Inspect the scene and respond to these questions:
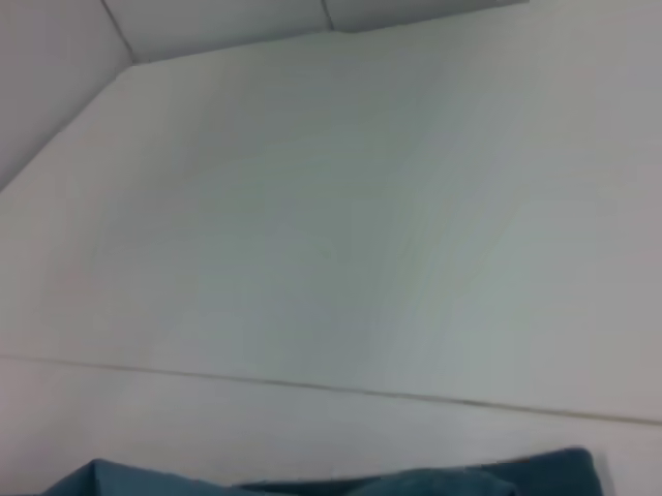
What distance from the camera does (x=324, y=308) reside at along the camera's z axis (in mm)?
502

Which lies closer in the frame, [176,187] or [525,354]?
[525,354]

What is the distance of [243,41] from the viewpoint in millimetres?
964

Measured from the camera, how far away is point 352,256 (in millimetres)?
538

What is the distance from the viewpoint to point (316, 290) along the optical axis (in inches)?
20.49

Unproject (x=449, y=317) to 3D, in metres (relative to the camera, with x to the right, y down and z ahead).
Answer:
(0.081, 0.050, 0.453)

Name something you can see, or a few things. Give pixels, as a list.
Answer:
- shirt [341, 486]

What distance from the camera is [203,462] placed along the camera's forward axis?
16.90 inches

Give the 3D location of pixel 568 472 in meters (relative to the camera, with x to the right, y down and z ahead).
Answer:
(0.124, 0.120, 0.340)

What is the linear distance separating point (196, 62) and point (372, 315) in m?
0.657

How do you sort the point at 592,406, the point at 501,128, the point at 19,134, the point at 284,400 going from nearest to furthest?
the point at 592,406, the point at 284,400, the point at 501,128, the point at 19,134

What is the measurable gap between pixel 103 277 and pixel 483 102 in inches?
16.95

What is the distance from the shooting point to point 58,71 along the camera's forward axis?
36.82 inches

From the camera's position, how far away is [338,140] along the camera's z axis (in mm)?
686

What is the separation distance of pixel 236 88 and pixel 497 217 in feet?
1.603

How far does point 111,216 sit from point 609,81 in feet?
1.830

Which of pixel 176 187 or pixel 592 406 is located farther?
pixel 176 187

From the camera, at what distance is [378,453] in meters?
0.391
